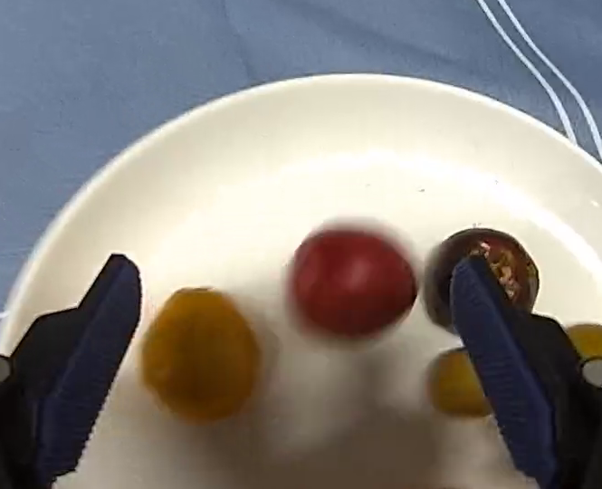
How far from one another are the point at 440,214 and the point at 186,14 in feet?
0.530

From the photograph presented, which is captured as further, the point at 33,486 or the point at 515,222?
the point at 515,222

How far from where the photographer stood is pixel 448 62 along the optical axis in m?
0.253

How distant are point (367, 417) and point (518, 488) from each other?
0.210 feet

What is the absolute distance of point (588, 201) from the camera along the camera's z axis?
0.680 feet

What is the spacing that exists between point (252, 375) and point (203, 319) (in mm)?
24

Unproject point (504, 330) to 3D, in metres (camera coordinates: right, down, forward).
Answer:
(0.036, 0.017, 0.095)

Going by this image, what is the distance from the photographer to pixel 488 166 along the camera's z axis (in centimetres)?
21.8

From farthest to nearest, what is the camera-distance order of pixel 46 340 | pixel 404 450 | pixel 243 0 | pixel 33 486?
1. pixel 243 0
2. pixel 404 450
3. pixel 46 340
4. pixel 33 486

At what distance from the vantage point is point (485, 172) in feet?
0.718

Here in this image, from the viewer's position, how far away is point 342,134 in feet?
0.707

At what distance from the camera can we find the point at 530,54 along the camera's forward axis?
0.847ft

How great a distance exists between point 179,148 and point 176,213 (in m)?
0.024

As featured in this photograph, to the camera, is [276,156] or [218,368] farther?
[276,156]

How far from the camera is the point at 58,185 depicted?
0.219 m

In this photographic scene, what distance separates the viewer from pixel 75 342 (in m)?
0.089

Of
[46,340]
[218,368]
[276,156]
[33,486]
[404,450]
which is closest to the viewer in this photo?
[33,486]

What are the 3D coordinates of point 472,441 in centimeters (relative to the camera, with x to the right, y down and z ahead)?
(6.1, 7.4, 18.8)

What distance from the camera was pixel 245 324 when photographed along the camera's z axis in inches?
6.75

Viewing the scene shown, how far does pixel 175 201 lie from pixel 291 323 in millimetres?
61

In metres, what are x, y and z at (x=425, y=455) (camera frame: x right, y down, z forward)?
(0.043, 0.077, 0.185)

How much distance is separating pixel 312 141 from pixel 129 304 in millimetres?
121

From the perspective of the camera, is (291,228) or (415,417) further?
(291,228)
